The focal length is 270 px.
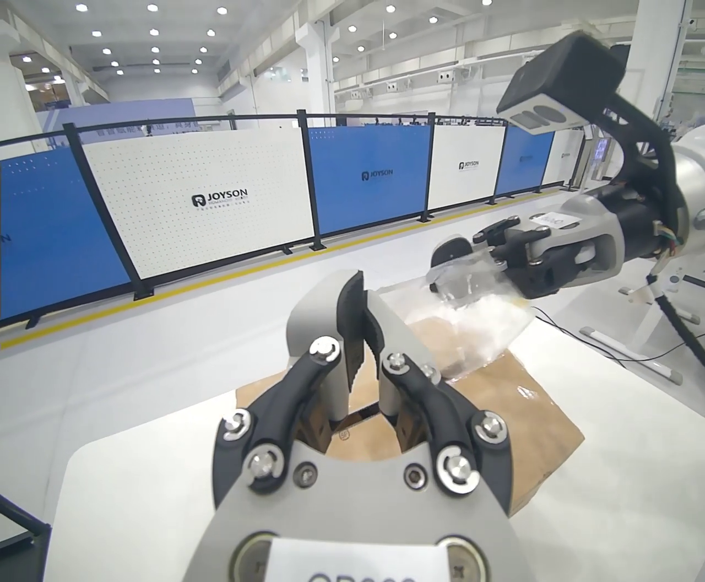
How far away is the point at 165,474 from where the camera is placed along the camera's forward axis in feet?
1.238

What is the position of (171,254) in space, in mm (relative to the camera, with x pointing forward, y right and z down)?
(1915, -1405, -274)

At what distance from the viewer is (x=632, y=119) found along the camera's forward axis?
0.129 meters

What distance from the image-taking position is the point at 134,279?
185.7cm

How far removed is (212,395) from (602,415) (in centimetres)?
134.6

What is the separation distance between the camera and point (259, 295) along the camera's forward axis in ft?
6.194

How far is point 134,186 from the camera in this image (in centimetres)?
162.8

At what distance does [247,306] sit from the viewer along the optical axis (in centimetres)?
176.5

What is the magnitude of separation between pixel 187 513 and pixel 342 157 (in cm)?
246.1

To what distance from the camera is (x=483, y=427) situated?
71mm

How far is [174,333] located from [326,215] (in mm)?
1556

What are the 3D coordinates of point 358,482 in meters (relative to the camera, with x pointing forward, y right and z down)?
(0.064, 0.000, 0.047)

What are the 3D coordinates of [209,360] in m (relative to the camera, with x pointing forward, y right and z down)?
(1.358, -0.788, 0.365)

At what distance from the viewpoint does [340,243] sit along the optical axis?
2628 millimetres

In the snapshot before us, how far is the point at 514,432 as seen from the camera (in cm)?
24.9

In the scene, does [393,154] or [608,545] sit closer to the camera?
[608,545]

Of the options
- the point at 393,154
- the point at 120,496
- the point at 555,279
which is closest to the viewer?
the point at 555,279

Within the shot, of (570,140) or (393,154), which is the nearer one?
(393,154)

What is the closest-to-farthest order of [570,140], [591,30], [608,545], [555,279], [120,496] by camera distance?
[555,279]
[608,545]
[120,496]
[570,140]
[591,30]

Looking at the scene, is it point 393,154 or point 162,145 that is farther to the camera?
point 393,154

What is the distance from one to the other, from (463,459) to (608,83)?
18.1cm

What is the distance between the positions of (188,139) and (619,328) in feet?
9.764

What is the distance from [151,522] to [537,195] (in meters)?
4.993
